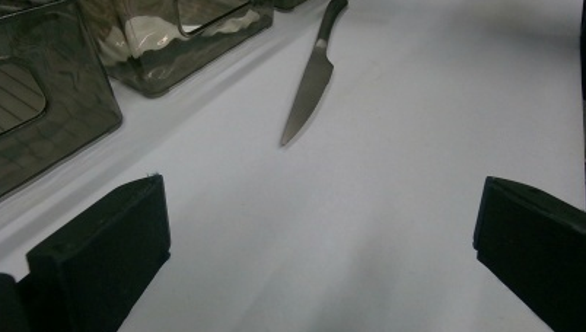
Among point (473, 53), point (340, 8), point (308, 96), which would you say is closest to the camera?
point (308, 96)

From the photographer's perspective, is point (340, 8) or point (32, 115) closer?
point (32, 115)

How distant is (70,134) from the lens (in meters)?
0.174

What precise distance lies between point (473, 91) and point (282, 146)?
171mm

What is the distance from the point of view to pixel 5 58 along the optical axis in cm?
13.4

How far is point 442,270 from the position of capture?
0.505ft

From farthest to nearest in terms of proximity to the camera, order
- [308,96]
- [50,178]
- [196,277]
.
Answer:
[308,96], [50,178], [196,277]

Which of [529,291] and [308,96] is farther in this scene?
[308,96]

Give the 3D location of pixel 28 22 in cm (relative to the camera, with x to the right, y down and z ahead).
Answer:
(-11.4, -6.2, 13.5)

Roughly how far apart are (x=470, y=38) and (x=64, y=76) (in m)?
0.345

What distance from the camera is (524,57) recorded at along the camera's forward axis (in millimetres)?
299

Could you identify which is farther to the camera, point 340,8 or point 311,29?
point 340,8

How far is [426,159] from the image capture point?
0.202 meters

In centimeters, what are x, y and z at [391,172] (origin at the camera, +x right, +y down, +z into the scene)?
(6.0, 0.4, 19.3)

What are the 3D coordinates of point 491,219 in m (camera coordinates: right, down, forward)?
(0.045, 0.012, 0.071)

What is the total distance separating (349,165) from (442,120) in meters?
0.088

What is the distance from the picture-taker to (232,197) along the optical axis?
6.80 inches

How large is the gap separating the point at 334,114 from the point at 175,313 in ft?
0.511

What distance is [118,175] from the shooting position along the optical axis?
176 millimetres

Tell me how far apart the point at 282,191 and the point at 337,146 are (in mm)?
51

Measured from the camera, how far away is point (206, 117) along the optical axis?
0.213 m

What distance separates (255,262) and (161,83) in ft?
0.466

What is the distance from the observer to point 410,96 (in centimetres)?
24.4
